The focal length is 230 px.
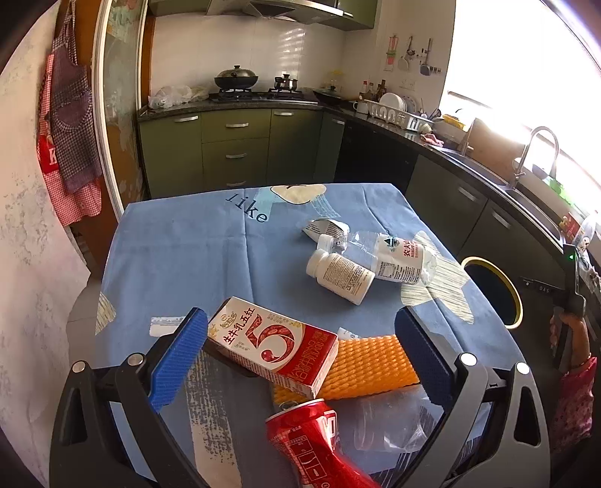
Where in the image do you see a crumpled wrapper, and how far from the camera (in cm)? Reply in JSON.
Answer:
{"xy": [327, 227], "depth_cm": 37.5}

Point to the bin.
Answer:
(517, 297)

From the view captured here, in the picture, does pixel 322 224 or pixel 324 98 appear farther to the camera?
pixel 324 98

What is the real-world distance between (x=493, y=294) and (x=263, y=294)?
632mm

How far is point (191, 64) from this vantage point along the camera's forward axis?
1221mm

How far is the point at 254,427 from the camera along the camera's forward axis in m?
0.17

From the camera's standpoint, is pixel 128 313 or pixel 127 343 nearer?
pixel 127 343

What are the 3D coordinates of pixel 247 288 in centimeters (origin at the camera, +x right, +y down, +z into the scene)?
(-6.6, 5.4, 29.3)

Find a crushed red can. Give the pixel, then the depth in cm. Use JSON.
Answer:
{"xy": [316, 443], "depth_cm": 11.7}

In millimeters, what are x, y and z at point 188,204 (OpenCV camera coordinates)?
(-205, -81, 395)

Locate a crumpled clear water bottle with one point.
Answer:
(391,255)

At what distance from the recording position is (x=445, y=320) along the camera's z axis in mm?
283

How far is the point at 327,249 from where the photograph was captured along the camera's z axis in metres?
0.32

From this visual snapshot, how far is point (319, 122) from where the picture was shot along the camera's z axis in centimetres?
152.0

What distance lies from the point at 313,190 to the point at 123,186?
0.94m

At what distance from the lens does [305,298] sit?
29.4 cm

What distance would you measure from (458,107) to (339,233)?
1523 mm

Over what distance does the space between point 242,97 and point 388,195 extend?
1408 millimetres

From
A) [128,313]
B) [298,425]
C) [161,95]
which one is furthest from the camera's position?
[161,95]

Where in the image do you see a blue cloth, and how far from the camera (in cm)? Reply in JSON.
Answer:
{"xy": [180, 255], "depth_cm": 31.5}

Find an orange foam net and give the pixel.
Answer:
[372, 364]

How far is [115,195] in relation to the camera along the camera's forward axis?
2.269ft

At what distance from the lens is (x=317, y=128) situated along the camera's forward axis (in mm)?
1551
